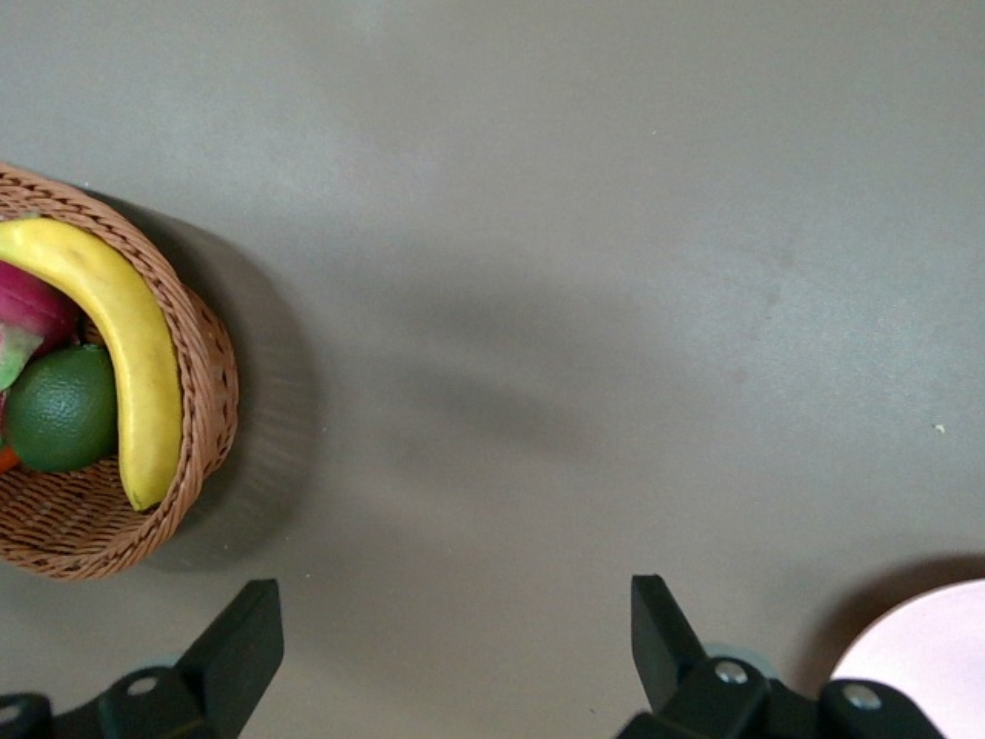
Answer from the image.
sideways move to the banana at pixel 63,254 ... 23.7 cm left
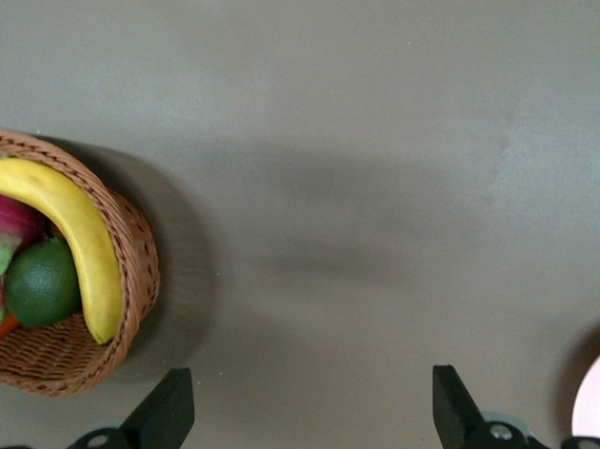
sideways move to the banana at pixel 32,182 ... 25.3 cm left
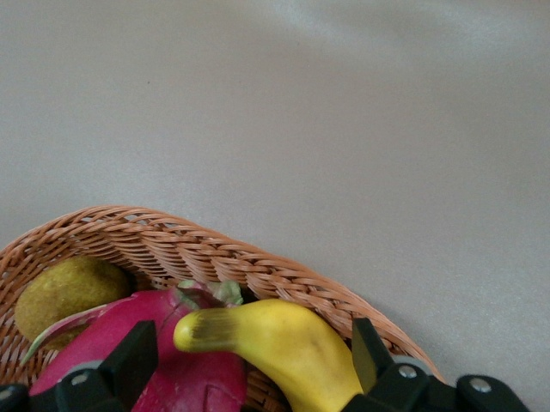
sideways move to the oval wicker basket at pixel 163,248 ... 6.1 cm left
